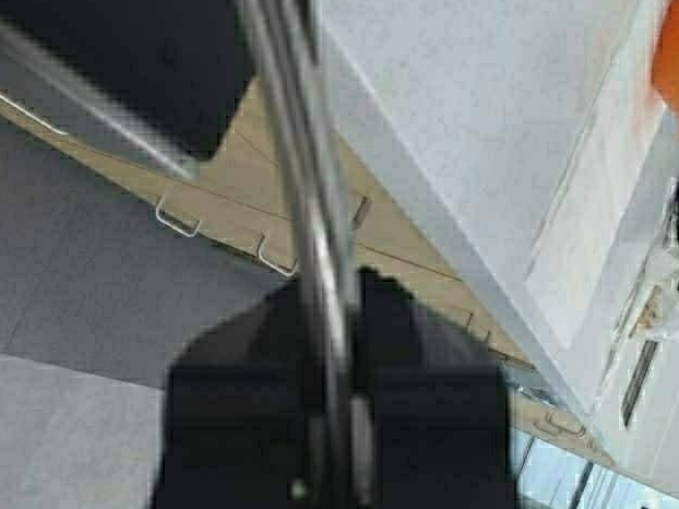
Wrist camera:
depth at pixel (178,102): 18.2cm.
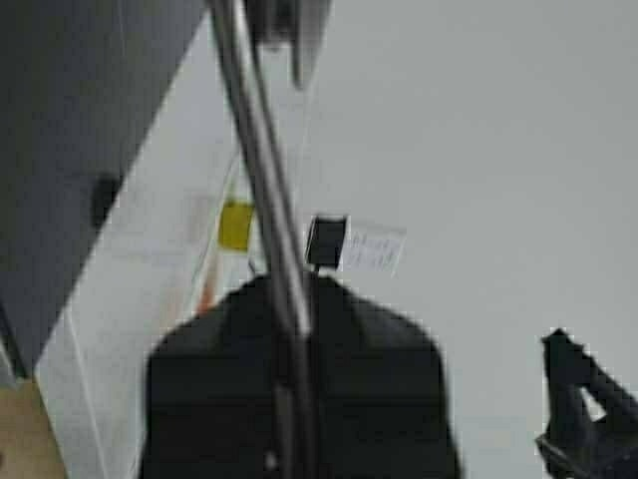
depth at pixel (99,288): 43.9cm.
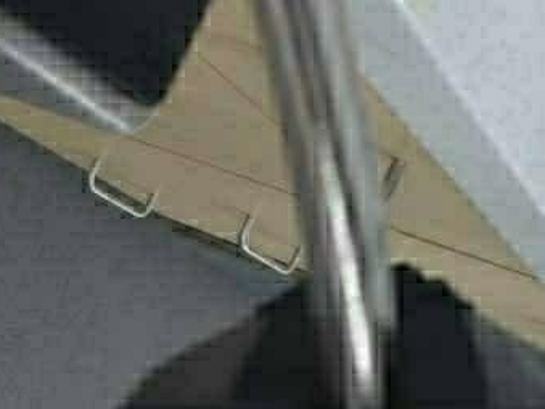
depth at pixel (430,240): 69.0cm.
